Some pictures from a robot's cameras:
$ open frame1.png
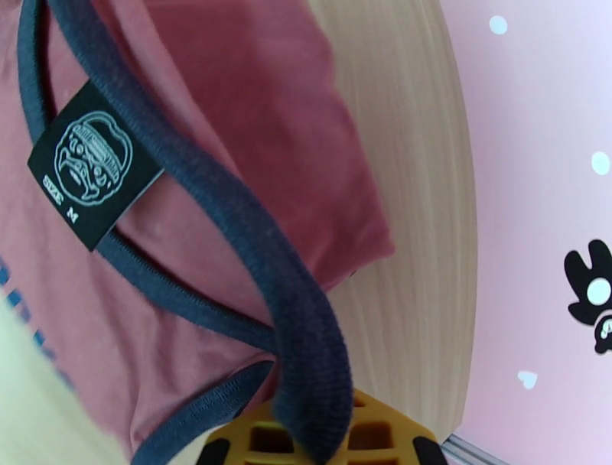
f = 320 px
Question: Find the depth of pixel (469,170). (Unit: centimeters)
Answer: 33.1 cm.

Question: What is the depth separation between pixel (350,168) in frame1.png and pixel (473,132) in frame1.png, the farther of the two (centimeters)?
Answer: 9.9 cm.

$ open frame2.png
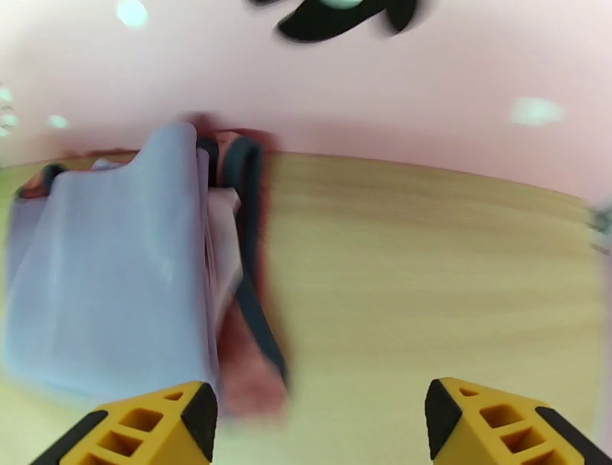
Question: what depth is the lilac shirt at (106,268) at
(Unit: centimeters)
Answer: 20.4 cm.

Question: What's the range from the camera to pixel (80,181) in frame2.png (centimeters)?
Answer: 22.2 cm.

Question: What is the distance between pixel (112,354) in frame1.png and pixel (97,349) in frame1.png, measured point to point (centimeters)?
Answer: 1.0 cm.

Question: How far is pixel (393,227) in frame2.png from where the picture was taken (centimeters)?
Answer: 27.1 cm.

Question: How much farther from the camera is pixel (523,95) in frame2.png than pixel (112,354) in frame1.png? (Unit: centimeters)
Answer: 4.5 cm.

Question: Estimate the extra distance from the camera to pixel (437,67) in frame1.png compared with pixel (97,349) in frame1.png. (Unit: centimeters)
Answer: 14.2 cm.

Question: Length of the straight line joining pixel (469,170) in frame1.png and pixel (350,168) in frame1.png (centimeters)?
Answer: 19.1 cm.

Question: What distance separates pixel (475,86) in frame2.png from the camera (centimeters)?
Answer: 19.1 cm.

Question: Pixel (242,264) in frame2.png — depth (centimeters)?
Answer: 22.6 cm.

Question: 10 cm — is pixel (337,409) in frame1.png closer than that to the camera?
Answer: Yes.

